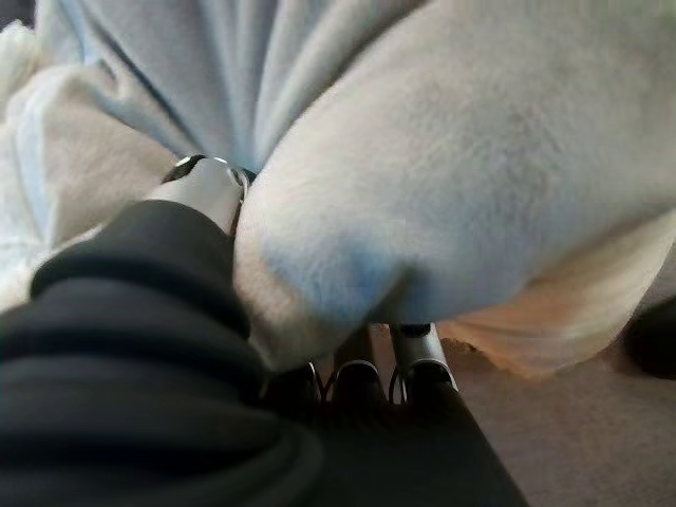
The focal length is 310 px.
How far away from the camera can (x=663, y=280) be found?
0.259m

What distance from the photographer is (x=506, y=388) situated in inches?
13.73

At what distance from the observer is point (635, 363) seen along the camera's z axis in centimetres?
28.6

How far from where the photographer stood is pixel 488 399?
35.9cm

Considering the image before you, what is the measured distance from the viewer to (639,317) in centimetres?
27.5

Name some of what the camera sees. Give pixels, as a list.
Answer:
- bunched cloth [475, 170]

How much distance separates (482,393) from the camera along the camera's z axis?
36.2cm

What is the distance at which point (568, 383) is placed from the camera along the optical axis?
316 millimetres

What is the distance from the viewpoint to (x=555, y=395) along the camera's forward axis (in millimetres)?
324
